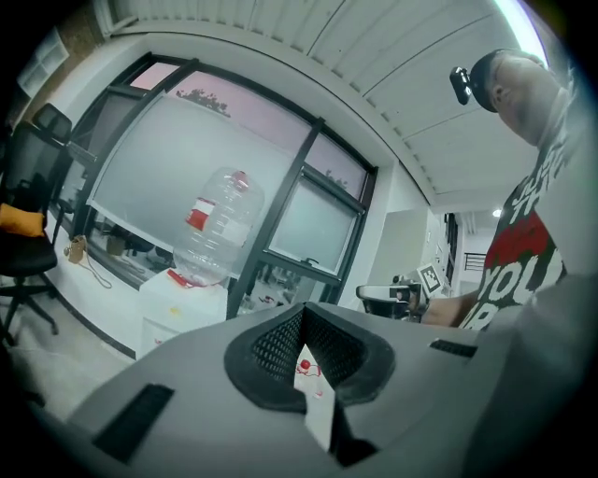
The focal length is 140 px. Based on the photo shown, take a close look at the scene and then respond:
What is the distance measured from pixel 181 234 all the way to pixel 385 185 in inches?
71.06

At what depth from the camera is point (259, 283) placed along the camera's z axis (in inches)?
45.95

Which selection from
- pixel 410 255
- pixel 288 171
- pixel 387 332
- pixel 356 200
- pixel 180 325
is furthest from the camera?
pixel 356 200

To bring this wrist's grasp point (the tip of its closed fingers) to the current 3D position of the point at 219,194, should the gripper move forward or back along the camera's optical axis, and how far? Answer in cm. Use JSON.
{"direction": "forward", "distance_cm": 32.1}

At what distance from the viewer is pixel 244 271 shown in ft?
3.232

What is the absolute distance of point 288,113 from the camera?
3.980 feet

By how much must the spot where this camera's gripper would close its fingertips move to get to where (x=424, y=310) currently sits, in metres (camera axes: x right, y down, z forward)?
(0.234, 0.092, 0.096)

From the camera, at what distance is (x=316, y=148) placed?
52.89 inches

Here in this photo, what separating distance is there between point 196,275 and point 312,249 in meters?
1.017

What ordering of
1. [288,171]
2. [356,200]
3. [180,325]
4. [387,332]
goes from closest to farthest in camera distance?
[387,332] < [180,325] < [288,171] < [356,200]

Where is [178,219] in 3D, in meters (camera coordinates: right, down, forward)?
(-0.921, -0.125, 0.868)

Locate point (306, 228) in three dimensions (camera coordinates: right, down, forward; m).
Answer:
(0.053, -0.075, 1.293)

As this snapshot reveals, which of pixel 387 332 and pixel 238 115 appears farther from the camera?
pixel 238 115

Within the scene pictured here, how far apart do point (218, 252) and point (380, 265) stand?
47.29 inches

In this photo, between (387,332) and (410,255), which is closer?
(387,332)

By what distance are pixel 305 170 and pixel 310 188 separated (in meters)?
0.181

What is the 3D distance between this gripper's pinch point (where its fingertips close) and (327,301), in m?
1.482

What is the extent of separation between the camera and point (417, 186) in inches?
65.24

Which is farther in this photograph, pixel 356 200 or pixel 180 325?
pixel 356 200

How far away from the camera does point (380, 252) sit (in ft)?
3.849

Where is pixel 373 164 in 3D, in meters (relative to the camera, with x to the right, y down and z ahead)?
(0.940, -0.937, 1.613)

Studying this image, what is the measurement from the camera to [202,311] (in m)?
0.363

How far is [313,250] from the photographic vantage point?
52.08 inches

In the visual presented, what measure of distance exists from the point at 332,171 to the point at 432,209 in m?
1.931

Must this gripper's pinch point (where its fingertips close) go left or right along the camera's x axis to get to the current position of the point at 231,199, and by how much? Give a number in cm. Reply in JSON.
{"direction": "left", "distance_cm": 25.0}

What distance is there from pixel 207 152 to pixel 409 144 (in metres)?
2.221

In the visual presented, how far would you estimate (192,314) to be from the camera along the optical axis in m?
0.346
